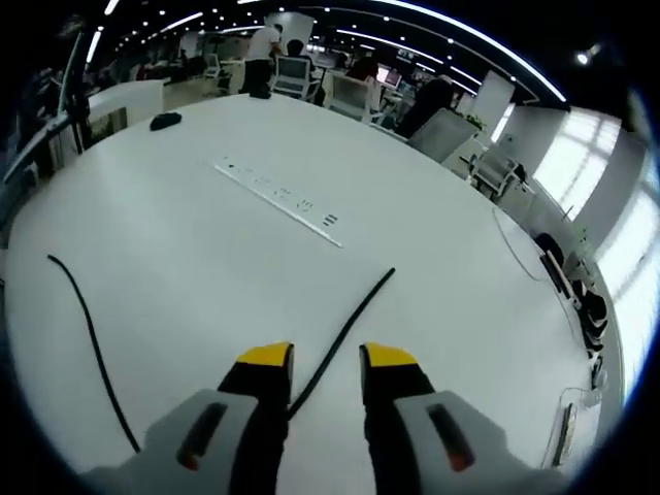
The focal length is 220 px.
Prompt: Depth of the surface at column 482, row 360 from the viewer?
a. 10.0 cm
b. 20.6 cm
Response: b

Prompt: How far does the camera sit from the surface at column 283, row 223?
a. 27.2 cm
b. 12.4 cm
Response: a

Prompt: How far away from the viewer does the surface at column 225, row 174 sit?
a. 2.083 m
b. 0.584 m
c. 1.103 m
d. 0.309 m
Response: d

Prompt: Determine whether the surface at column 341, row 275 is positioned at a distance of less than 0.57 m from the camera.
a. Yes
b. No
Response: a

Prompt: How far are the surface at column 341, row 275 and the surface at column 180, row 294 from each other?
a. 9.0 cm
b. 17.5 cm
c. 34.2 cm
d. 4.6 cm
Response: b

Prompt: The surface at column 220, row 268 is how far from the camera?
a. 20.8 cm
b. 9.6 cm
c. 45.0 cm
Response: a

